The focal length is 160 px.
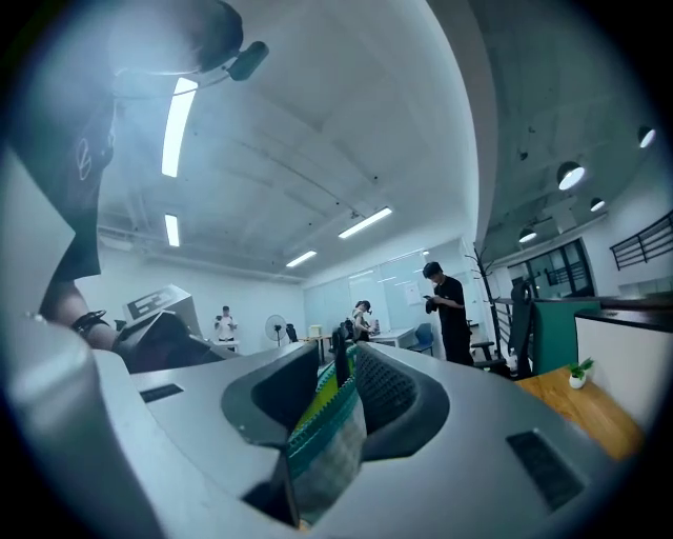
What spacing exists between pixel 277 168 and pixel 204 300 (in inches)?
162.76

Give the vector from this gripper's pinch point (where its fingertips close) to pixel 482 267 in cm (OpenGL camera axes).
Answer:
(192.5, 2.9, -155.2)

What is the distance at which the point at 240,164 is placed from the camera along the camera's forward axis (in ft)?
7.738

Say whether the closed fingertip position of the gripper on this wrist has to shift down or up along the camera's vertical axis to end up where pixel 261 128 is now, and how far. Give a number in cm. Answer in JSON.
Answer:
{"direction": "up", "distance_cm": 215.4}

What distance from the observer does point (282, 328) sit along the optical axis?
4.802m

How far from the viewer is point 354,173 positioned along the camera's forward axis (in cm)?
289.5

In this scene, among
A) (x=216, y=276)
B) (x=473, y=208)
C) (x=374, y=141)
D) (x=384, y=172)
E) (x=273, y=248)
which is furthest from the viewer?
(x=273, y=248)

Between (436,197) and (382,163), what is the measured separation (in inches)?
62.48

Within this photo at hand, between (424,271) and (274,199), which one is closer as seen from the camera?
(424,271)

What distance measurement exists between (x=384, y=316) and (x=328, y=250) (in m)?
2.874

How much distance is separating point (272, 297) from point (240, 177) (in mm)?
3933

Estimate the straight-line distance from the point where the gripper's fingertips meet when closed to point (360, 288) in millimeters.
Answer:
4265

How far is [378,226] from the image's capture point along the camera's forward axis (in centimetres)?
420.4

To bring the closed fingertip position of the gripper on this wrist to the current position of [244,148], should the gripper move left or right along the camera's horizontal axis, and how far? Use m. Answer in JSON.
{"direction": "left", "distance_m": 1.537}

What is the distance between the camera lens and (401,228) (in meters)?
3.748

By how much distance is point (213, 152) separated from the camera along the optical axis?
197.6 cm

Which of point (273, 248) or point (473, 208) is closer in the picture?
point (473, 208)

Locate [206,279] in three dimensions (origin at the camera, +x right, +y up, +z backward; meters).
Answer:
(-3.935, -0.406, -4.033)

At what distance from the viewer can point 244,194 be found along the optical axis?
302.3cm

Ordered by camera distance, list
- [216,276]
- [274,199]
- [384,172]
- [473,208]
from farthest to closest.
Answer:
[216,276]
[274,199]
[384,172]
[473,208]

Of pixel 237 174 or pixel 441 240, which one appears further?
pixel 441 240

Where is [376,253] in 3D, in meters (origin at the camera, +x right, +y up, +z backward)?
(1.072, 0.342, -4.111)

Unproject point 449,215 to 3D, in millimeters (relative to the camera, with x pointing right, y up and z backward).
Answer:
(2478, 1114, -2966)

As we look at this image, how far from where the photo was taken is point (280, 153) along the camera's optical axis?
2316 millimetres

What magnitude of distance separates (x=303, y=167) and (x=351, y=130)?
1.109m

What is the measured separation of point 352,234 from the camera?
474.3 centimetres

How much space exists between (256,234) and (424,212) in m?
4.676
